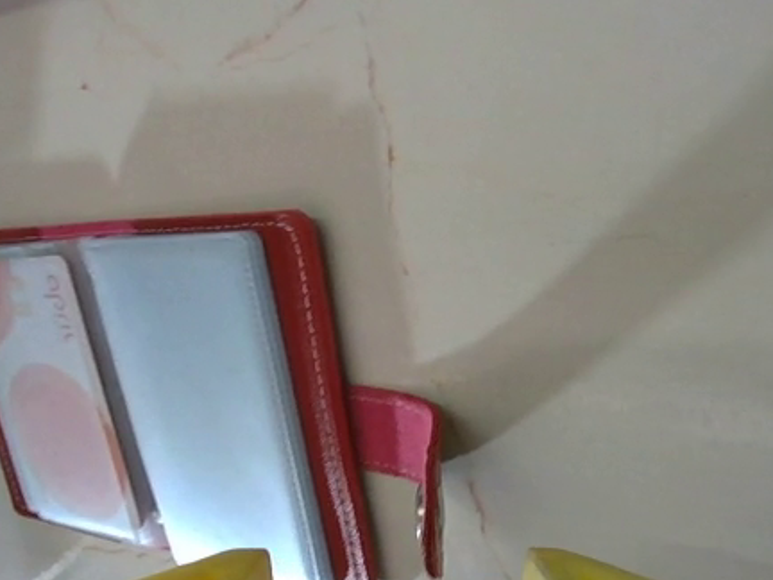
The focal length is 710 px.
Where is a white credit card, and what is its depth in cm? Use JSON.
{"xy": [20, 301], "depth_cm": 20.7}
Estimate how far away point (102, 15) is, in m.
0.16
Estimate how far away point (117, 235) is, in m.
0.18
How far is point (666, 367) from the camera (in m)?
0.12
